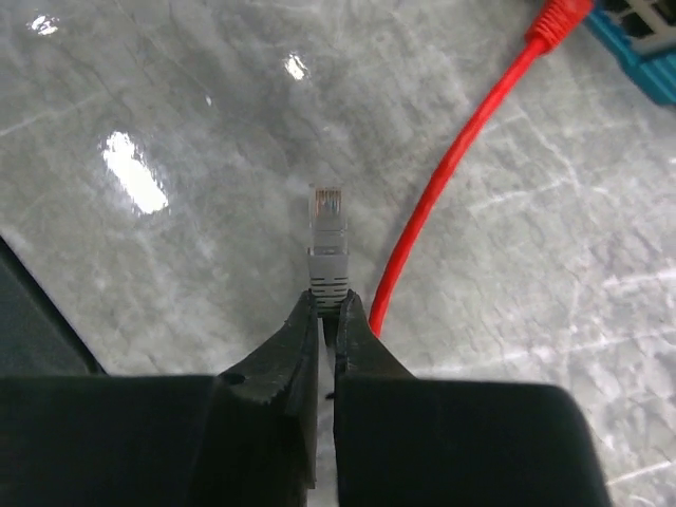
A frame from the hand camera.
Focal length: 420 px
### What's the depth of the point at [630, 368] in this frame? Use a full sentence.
In this image, the depth of the point at [630, 368] is roughly 202 millimeters.

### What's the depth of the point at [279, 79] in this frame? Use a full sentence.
In this image, the depth of the point at [279, 79] is roughly 146 millimeters.

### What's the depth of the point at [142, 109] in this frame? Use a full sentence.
In this image, the depth of the point at [142, 109] is roughly 138 millimeters.

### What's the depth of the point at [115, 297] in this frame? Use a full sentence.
In this image, the depth of the point at [115, 297] is roughly 145 millimeters.

